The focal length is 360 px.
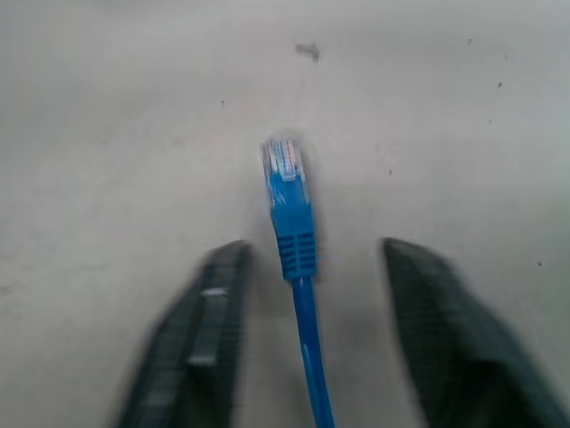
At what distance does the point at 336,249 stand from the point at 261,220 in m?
0.023

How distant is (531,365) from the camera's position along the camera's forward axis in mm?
61

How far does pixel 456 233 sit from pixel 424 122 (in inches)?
1.46

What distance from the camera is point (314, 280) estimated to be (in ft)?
0.328

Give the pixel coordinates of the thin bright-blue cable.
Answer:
(294,214)

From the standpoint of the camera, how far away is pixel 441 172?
0.112m

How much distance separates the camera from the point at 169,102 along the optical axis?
0.361 ft

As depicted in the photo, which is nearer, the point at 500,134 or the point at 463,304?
the point at 463,304

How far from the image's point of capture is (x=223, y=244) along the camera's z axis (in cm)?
10.1

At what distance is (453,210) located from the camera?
0.108m

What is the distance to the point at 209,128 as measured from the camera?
0.109 meters

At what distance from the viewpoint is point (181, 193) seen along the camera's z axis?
0.103 metres

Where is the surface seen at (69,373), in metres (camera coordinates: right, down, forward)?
(-0.054, 0.040, 0.087)

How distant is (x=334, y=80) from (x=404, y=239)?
5.6 centimetres

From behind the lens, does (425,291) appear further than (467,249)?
No

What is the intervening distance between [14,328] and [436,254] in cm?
11.0

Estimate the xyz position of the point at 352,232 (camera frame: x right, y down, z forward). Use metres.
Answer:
(0.020, 0.005, 0.105)
